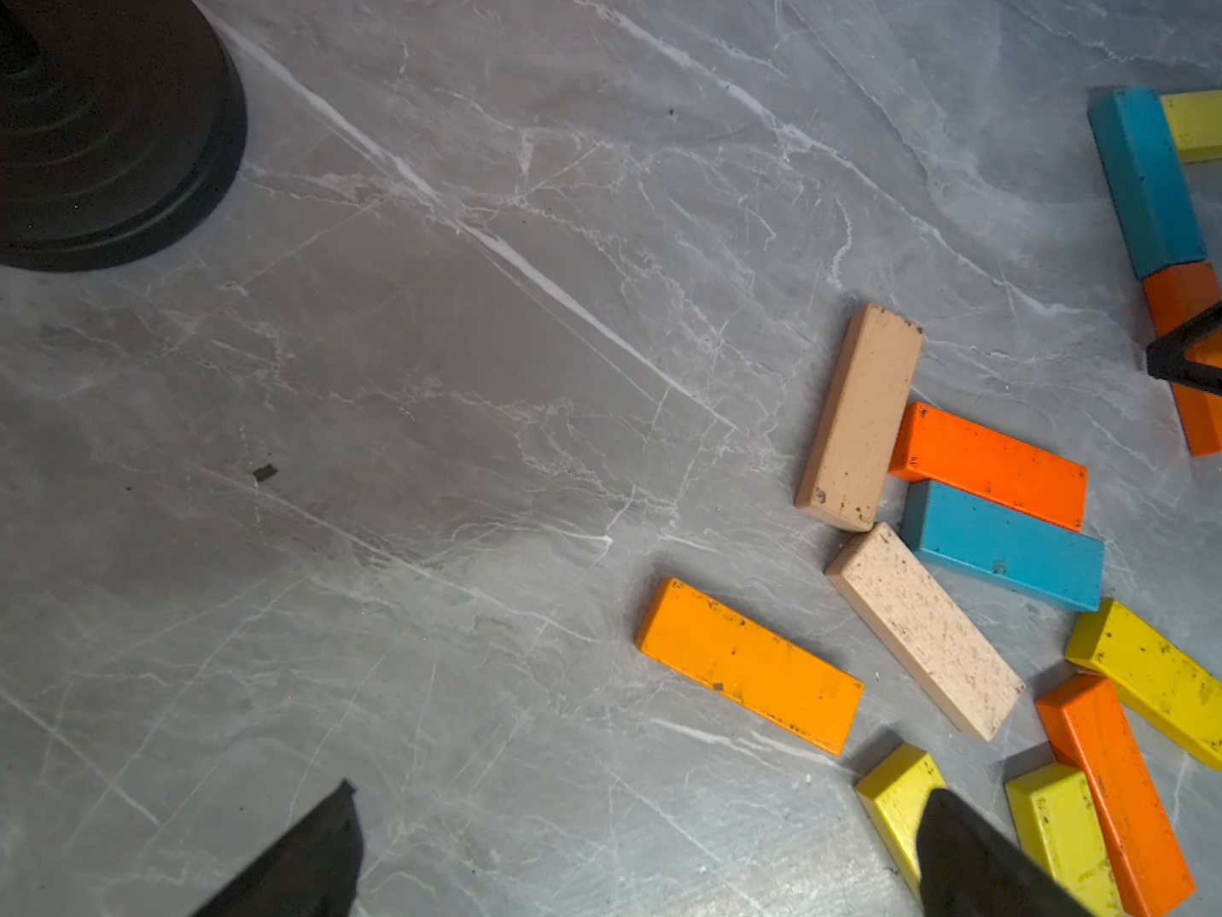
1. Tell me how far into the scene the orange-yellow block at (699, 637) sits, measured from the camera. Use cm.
20.9 centimetres from the camera.
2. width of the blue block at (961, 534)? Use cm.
About 3.1 centimetres.
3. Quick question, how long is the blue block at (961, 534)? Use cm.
around 9.2 centimetres
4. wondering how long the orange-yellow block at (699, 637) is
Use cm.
It comes to about 8.7 centimetres.
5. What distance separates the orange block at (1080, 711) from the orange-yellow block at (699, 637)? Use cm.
The distance is about 16.9 centimetres.
